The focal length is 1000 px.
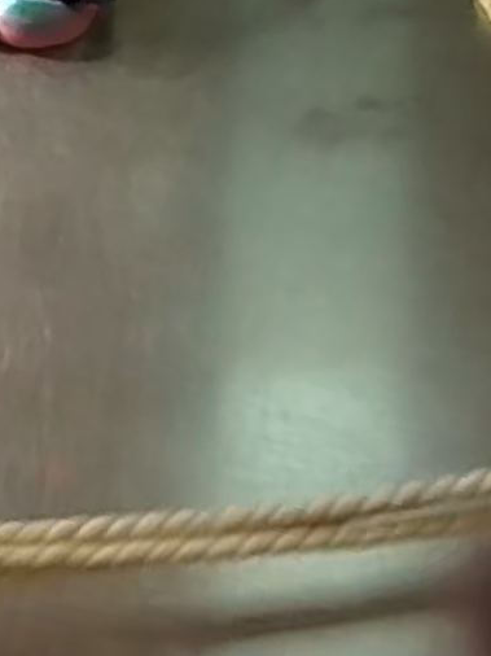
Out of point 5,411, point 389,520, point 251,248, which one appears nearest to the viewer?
point 389,520

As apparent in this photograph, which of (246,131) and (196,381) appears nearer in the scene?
(196,381)

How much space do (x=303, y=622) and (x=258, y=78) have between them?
304 mm

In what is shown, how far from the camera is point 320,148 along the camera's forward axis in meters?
0.58

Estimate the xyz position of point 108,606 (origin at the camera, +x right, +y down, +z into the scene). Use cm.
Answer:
(-6.2, 12.2, 46.4)

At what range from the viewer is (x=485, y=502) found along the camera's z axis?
420mm

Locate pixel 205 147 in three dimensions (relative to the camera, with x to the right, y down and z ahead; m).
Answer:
(-0.023, -0.105, 0.571)

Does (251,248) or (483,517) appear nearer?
(483,517)

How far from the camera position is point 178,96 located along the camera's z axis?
0.59 m

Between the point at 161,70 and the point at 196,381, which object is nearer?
the point at 196,381

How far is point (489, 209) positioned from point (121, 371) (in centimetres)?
23.1

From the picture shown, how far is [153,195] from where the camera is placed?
21.91 inches

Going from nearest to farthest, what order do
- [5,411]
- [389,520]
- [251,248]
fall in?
1. [389,520]
2. [5,411]
3. [251,248]

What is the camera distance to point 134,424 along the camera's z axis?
1.644 ft

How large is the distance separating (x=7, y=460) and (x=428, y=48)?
14.04 inches

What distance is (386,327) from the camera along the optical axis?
0.55m

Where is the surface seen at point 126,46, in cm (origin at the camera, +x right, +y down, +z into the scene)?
(-7.4, -17.7, 60.9)

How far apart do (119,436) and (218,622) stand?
0.312 ft

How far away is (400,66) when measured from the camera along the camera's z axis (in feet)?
2.01

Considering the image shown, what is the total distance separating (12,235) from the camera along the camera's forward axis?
539 millimetres

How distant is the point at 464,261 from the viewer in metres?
0.57

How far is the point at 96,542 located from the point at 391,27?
0.38 m

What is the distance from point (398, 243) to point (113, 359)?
0.575 ft
